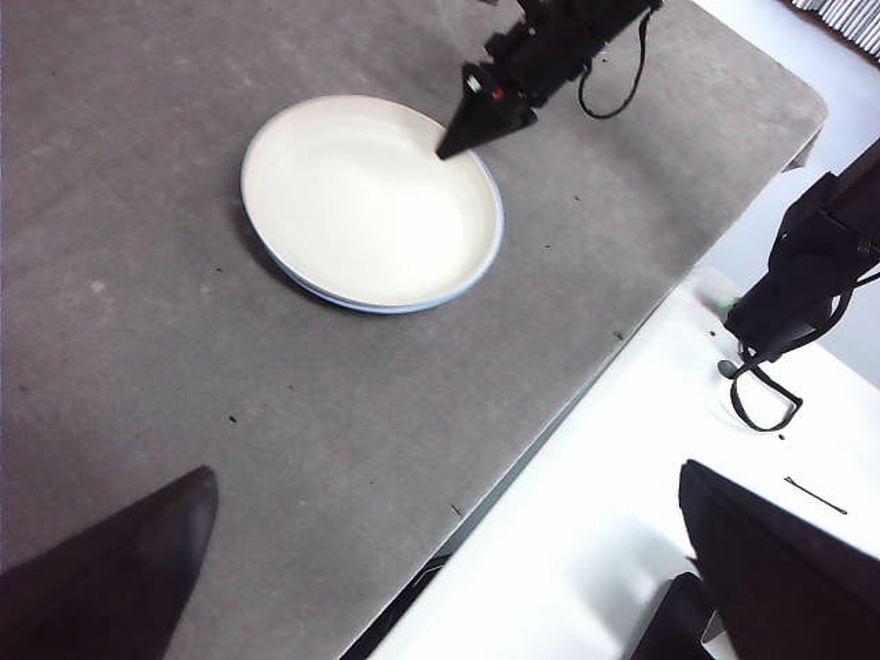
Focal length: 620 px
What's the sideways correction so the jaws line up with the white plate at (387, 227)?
5.5 cm to the left.

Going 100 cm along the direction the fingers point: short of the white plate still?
No.

